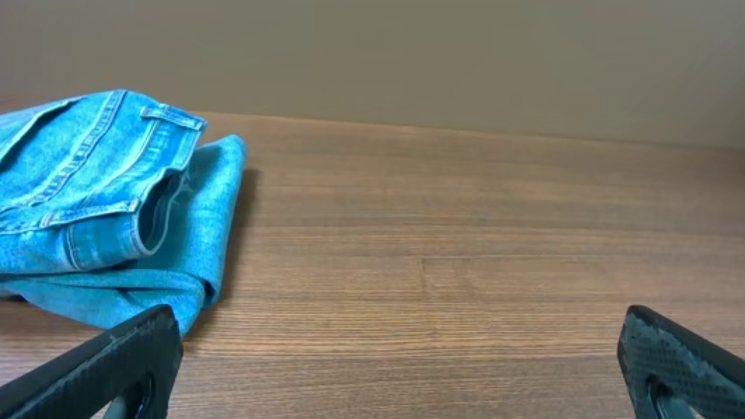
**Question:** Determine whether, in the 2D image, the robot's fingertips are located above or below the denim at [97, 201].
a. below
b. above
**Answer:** a

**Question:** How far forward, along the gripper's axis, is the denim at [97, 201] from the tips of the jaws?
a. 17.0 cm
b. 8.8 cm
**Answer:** a

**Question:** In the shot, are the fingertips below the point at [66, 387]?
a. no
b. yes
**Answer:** a

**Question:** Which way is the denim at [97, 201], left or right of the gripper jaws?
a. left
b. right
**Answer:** a

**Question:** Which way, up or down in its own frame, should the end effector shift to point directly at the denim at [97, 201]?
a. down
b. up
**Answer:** a

